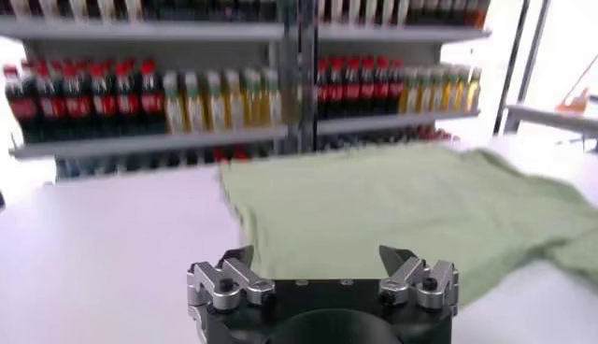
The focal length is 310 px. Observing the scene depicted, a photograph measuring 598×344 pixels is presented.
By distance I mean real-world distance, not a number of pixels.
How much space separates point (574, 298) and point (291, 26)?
3.347 ft

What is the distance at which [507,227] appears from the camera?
368 mm

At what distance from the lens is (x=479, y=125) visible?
216.3 centimetres

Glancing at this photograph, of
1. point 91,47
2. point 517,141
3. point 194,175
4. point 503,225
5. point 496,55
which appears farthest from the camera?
point 496,55

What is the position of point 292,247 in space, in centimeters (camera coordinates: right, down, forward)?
(-0.7, 7.6, 33.5)

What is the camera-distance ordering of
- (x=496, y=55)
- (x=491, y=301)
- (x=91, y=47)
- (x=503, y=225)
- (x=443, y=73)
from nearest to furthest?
1. (x=491, y=301)
2. (x=503, y=225)
3. (x=91, y=47)
4. (x=443, y=73)
5. (x=496, y=55)

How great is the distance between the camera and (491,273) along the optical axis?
0.977 feet

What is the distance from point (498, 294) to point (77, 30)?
3.523ft

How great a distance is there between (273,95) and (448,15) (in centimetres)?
80.5

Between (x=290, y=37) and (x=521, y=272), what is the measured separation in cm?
98.5

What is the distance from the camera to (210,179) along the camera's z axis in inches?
18.59

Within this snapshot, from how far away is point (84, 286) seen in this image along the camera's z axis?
278 millimetres

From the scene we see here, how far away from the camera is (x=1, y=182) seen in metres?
1.444

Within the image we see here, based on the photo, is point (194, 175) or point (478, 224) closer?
point (478, 224)

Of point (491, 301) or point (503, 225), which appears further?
point (503, 225)

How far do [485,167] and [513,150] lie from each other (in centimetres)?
14.6

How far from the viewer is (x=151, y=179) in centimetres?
46.8

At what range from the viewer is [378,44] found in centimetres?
123.3

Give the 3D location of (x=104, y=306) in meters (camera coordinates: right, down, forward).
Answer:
(-0.165, 0.109, 0.259)

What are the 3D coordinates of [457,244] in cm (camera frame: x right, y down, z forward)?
(17.5, 7.5, 33.9)

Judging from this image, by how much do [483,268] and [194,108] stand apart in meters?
0.905

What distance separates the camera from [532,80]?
2435 millimetres

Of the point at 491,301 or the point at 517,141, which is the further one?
the point at 517,141
